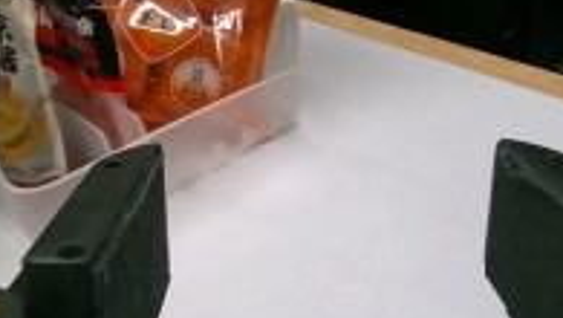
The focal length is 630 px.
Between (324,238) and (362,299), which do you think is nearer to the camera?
(362,299)

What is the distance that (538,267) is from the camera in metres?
0.09

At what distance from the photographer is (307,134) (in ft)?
1.52

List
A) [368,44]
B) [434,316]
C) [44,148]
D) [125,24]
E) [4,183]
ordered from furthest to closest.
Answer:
1. [368,44]
2. [125,24]
3. [44,148]
4. [4,183]
5. [434,316]

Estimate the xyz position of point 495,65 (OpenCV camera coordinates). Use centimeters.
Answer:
(19.5, -8.6, 57.1)

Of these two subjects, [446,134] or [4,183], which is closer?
[4,183]

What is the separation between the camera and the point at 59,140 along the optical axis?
0.38 metres

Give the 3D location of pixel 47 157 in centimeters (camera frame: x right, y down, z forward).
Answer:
(-14.0, -0.1, 37.6)

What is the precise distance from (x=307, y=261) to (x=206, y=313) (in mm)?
63

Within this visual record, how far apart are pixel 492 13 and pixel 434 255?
1.51 m

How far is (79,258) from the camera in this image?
6.8 cm

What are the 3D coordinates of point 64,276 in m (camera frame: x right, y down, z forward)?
(-0.023, 0.012, 0.067)

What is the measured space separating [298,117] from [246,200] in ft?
0.36

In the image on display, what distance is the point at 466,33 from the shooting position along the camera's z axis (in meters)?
1.76

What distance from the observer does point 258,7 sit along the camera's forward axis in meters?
0.44

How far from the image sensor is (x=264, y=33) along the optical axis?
44.9cm

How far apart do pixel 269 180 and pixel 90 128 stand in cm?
11.9

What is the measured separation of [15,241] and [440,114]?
307mm

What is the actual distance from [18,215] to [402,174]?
236 mm

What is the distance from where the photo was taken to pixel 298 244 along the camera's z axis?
0.36 meters

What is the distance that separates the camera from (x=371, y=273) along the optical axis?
1.108ft

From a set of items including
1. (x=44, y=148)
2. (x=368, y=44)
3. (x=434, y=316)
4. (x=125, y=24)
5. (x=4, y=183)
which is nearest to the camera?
(x=434, y=316)
